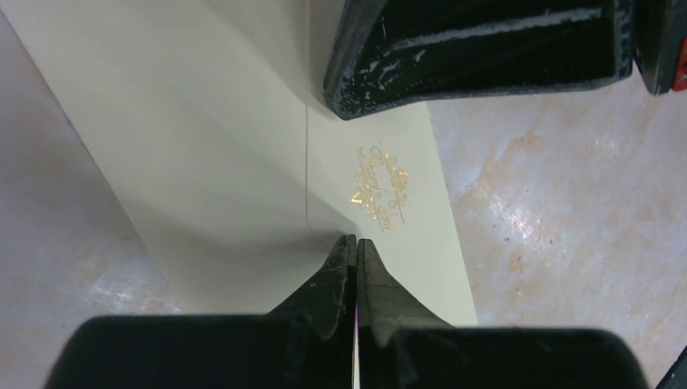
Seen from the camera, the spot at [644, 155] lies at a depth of 20.9 centimetres.
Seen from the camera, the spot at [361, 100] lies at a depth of 12.0 centimetres.
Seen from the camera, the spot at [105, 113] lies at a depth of 11.4 centimetres.
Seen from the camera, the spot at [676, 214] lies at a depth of 23.5 centimetres.
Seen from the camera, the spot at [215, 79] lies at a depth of 12.2 centimetres.
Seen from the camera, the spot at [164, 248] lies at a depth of 12.9 centimetres.
